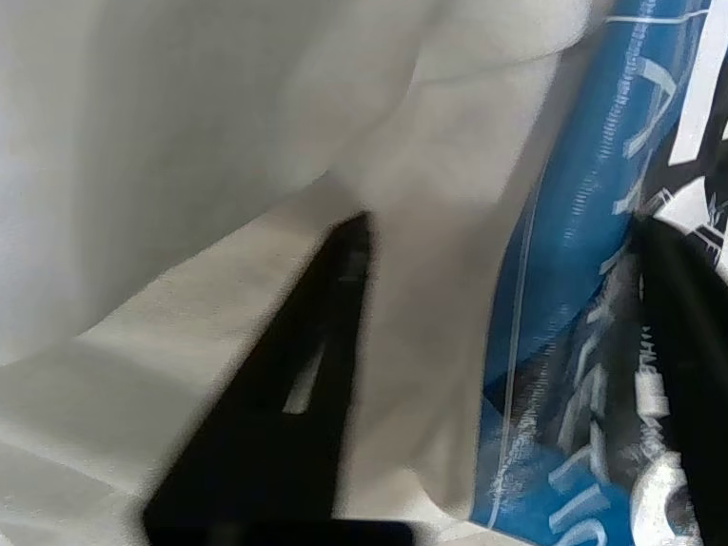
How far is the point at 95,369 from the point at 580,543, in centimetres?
11.6 cm

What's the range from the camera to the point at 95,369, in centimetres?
14.8 cm

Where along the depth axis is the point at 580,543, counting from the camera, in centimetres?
13.7 cm

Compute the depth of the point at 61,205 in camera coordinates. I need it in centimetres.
12.7 cm

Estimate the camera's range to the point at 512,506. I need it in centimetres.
13.4 cm

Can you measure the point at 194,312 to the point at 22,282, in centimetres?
3.3 cm

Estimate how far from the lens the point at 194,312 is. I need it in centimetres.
14.0 cm

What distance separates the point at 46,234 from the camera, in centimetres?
13.0 cm

